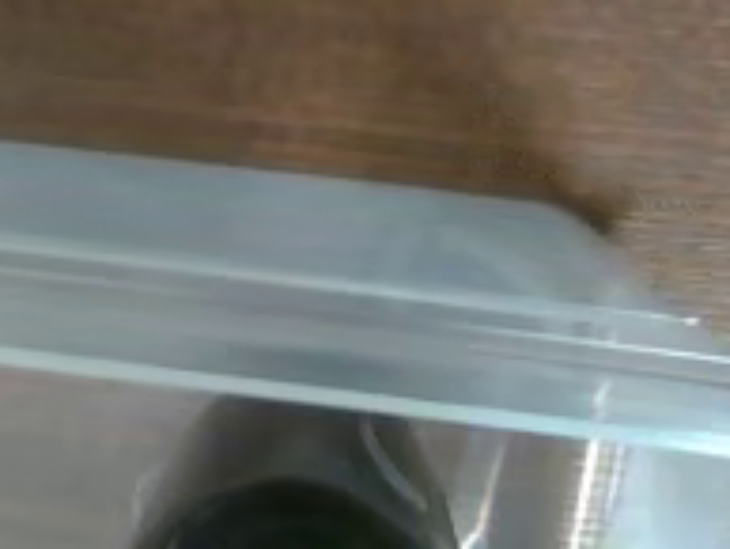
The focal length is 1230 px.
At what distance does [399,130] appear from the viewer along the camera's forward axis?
0.628 ft

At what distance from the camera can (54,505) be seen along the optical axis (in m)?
0.21

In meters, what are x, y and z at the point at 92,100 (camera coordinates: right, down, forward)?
(-0.043, -0.027, 0.189)

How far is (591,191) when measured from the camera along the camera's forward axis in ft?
0.64

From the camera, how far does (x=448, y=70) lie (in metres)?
0.19

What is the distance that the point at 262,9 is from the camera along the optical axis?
185 millimetres

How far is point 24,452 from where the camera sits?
20.6cm

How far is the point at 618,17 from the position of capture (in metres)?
0.19

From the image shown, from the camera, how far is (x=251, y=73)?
18.8 centimetres

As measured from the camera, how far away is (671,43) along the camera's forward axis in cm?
18.8
